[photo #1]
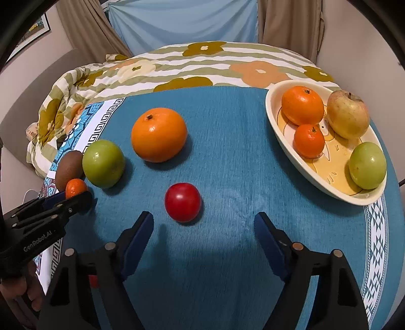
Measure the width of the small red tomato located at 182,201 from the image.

~0.031 metres

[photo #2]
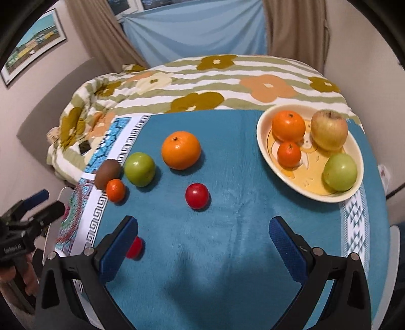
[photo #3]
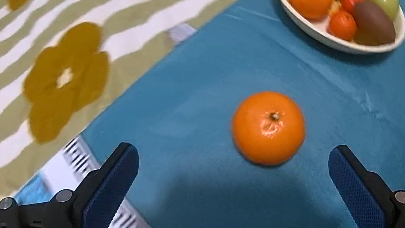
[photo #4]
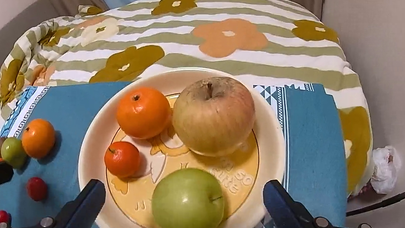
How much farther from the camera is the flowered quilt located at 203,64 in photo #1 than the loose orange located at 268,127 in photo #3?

0.471 metres

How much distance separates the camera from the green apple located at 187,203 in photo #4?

~0.114 metres

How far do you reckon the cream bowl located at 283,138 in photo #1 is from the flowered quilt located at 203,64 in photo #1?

~0.741 metres

